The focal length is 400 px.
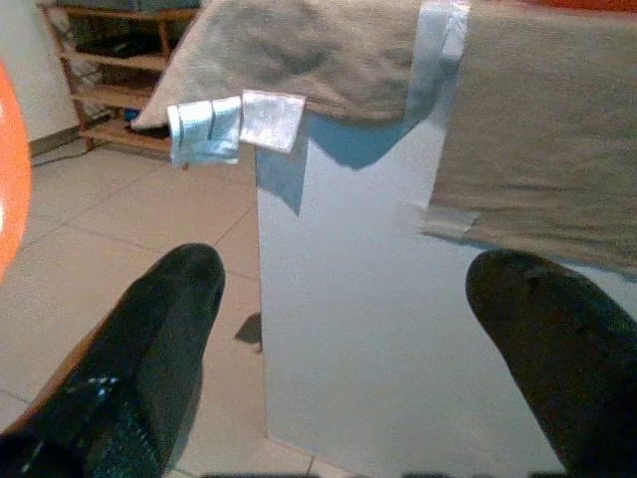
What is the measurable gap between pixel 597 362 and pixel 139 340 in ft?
0.24

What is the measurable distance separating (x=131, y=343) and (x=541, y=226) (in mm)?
341

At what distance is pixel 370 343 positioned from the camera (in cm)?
48.9

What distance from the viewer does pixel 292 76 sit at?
12.73 inches

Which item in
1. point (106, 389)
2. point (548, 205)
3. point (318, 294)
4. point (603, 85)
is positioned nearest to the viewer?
point (106, 389)

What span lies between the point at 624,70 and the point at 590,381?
0.27 m

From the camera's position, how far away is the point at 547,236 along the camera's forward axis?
13.05 inches

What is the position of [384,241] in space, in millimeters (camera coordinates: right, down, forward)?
(67, 8, 404)

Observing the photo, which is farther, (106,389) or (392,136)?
(392,136)

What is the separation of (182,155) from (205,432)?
0.64 m

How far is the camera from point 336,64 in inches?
12.02

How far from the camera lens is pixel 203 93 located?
34.9 centimetres

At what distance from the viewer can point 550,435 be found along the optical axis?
0.252ft

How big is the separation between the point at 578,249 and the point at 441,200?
0.382 feet

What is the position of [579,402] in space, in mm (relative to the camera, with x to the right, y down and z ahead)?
(45, 29, 69)

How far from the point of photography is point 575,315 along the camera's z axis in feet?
0.23

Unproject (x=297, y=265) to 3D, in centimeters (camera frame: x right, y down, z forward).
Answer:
(-2.4, 3.6, 46.7)

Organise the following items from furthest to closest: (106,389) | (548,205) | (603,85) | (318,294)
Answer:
(318,294)
(548,205)
(603,85)
(106,389)

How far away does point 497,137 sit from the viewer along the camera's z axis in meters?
0.30

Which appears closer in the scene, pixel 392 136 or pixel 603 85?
pixel 603 85

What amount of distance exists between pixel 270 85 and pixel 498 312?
0.958 ft

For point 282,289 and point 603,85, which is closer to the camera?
point 603,85

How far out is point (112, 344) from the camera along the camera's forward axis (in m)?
0.06
